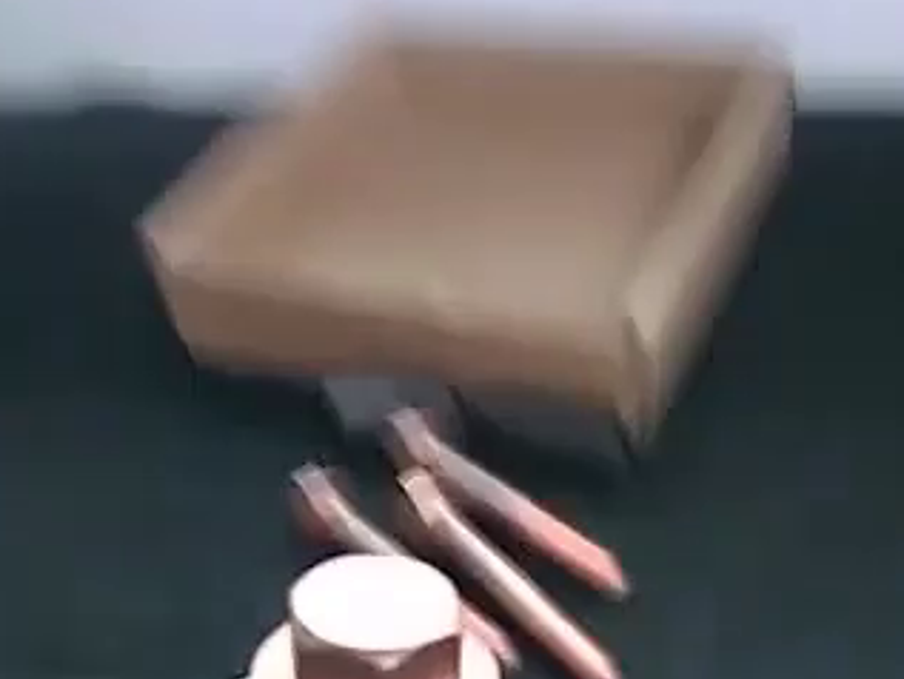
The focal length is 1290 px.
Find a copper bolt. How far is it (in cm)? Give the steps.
Location: (414, 446)
Edges: (389, 424), (624, 595)
Size in pixels = √((624 - 389)² + (595 - 424)²) = 291 px
Actual size ≈ 8.6 cm
Depth = focal length · actual size / size in pixels = 1290 · 8.6 / 291 = 38.1 cm
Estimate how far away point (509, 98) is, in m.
0.48
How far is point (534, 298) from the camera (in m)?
0.43
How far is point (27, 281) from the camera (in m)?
0.50
